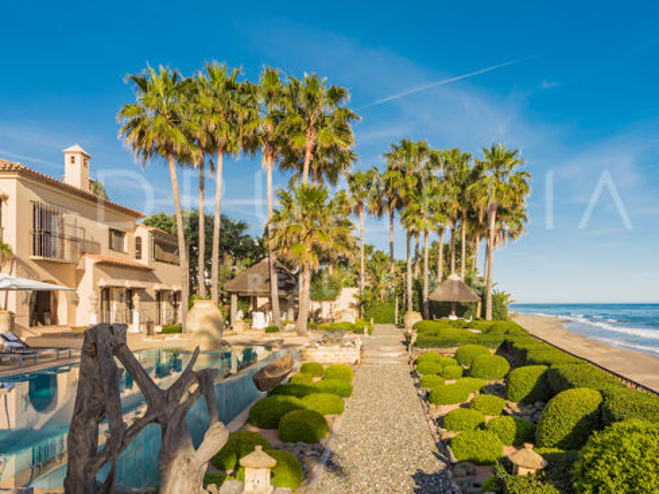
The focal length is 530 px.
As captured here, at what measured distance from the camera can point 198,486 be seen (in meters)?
5.58

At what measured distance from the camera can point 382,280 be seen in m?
42.5

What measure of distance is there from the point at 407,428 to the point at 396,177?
2633 centimetres

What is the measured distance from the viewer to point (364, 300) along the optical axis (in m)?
38.6

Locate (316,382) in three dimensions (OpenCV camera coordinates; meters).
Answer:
(-0.31, 3.51, 13.85)

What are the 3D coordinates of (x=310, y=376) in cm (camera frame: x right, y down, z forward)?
(-48, 359, 1491)

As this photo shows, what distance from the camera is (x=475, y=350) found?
17.2 meters

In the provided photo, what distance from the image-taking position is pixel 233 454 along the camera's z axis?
8137mm

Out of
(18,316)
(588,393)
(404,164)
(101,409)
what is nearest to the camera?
(101,409)

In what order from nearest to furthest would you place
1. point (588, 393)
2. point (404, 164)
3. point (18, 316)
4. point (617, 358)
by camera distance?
point (588, 393)
point (18, 316)
point (617, 358)
point (404, 164)

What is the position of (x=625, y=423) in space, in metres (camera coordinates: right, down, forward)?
(2.86, 1.70, 4.94)

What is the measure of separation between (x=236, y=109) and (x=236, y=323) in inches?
418

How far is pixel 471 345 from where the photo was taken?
61.3 ft

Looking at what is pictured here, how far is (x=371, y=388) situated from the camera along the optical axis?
589 inches

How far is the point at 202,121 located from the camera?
975 inches

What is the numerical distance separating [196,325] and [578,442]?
1521 cm

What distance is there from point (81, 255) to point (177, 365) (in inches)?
484

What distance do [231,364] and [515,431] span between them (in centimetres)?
969

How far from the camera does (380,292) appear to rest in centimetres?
4159

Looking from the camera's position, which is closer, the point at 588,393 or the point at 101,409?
the point at 101,409

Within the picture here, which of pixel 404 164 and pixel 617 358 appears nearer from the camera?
pixel 617 358

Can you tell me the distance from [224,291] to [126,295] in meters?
5.48

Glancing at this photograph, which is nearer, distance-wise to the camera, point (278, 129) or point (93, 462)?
point (93, 462)
